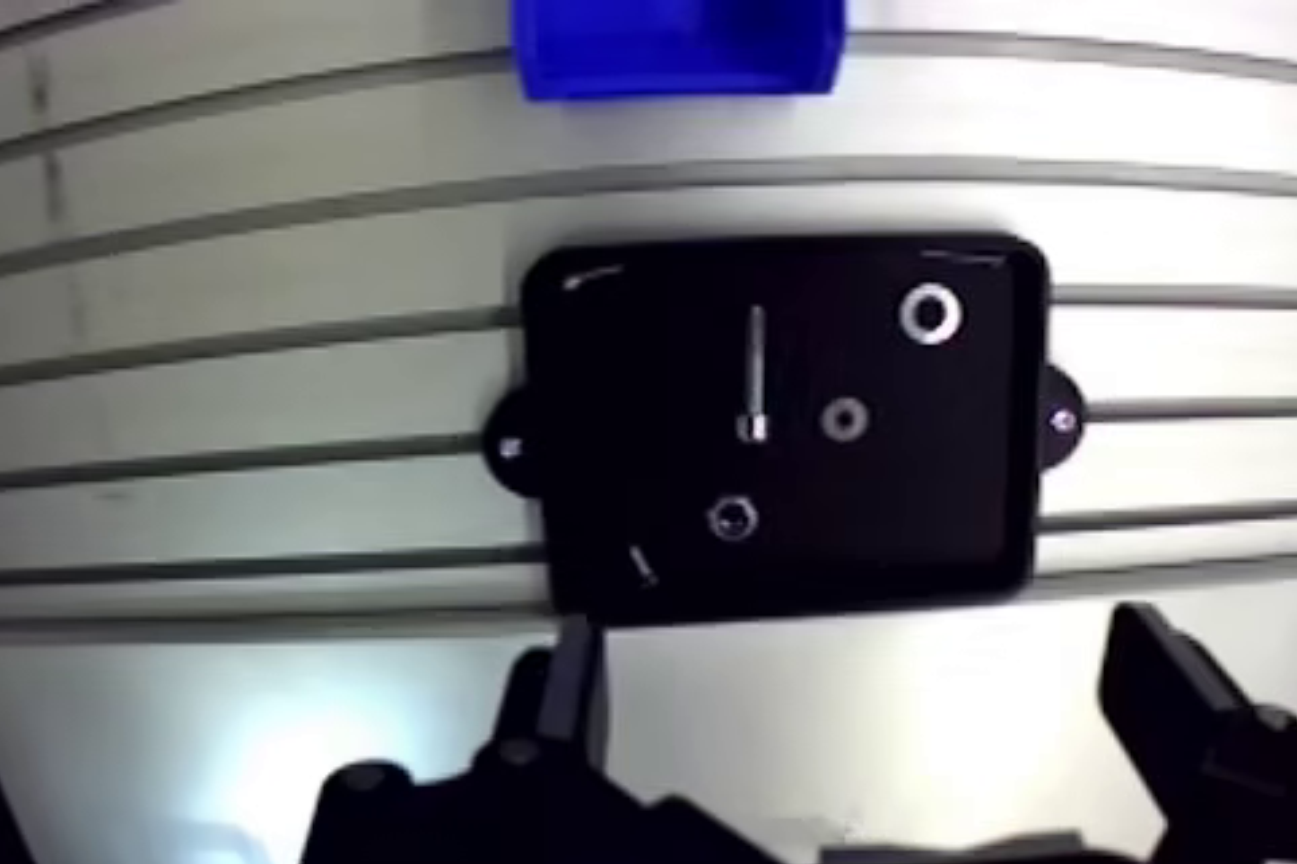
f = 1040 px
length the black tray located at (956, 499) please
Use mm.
239

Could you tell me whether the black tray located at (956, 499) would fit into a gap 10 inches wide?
Yes.

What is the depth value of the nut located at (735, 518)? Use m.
0.41

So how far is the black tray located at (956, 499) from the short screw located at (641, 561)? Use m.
0.13

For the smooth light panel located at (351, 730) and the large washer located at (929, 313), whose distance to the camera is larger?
smooth light panel

